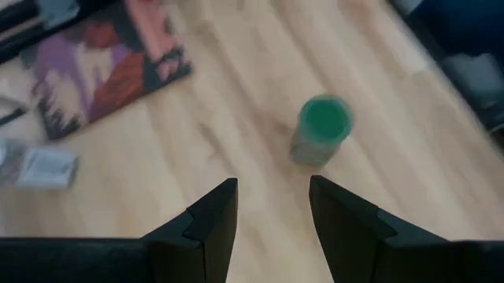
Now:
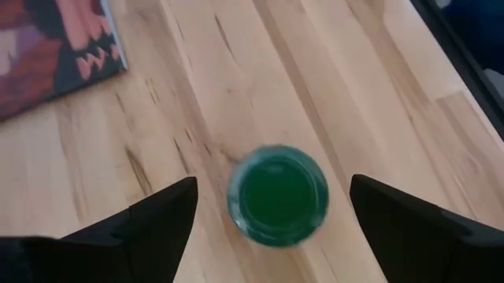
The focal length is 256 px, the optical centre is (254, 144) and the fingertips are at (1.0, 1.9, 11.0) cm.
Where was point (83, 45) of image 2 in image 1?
[160, 56]
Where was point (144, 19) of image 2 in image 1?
[200, 33]
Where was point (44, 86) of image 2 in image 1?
[135, 87]
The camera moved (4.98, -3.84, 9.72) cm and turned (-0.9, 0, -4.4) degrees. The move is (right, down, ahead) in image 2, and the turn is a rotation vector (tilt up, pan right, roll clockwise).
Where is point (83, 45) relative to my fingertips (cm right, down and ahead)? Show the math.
In image 1: (160, 56)
Lens distortion: small
Corrected for the turn = (160, 56) rotated by (0.9, 0, 4.4) degrees = (167, 44)
Disparity in x = 167 - 83 = 84 px
Pixels from centre = 167 - 254 = -87 px
Depth = (focal length * move right - pixels from centre * move ahead) / disparity = (256 * 4.98 - (-87) * 9.72) / 84 = (1274.88 - (-845.64)) / 84 = 2120.52 / 84 = 25.2 cm
Right of the camera: about -17.1 cm
Down from the camera: about -9.9 cm
From the fingertips = (right, down, depth) - fingertips = (-17.1, -9.9, 25.2) - (1.0, 1.9, 11.0) = (-18.1, -11.8, 14.2) cm
Would the fingertips close on that exact spot? no
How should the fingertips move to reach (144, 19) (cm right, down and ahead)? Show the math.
In image 1: (200, 33)
Lens distortion: small
Corrected for the turn = (200, 33) rotated by (0.9, 0, 4.4) degrees = (209, 24)
Disparity in x = 209 - 144 = 65 px
Pixels from centre = 209 - 254 = -45 px
Depth = (focal length * move right - pixels from centre * move ahead) / disparity = (256 * 4.98 - (-45) * 9.72) / 65 = (1274.88 - (-437.4)) / 65 = 1712.28 / 65 = 26.3 cm
Right of the camera: about -11.4 cm
Down from the camera: about -13.0 cm
From the fingertips = (right, down, depth) - fingertips = (-11.4, -13.0, 26.3) - (1.0, 1.9, 11.0) = (-12.4, -14.9, 15.3) cm
Would the fingertips close on that exact spot? no
